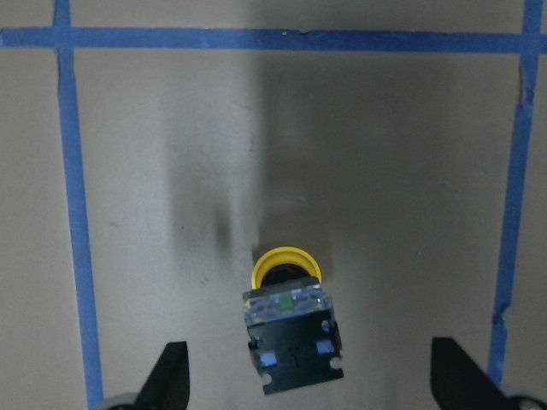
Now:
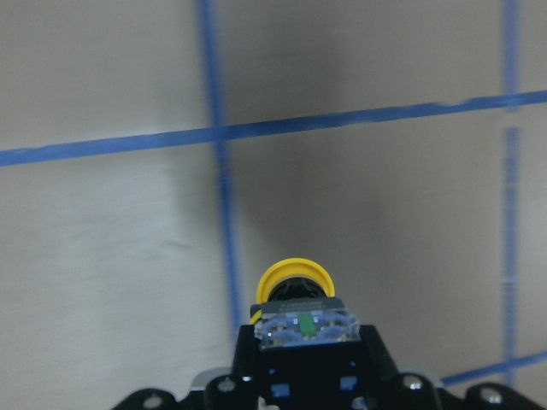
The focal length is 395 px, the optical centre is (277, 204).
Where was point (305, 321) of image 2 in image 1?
moved
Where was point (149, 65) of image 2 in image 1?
out of view
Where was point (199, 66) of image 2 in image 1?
out of view
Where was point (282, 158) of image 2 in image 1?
out of view
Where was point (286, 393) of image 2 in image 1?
moved
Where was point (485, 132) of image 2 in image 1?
out of view
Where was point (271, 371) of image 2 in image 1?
moved
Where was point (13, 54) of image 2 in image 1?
out of view
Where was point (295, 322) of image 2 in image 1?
moved
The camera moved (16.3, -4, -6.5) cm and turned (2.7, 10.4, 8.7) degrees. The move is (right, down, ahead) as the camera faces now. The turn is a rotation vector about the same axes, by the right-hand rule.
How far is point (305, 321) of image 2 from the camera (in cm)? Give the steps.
In image 1: it moved, so can't triangulate
Estimated depth ≈ 14.8 cm
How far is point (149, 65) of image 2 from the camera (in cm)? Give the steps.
In image 1: out of view, so can't triangulate
Estimated depth ≈ 27.9 cm
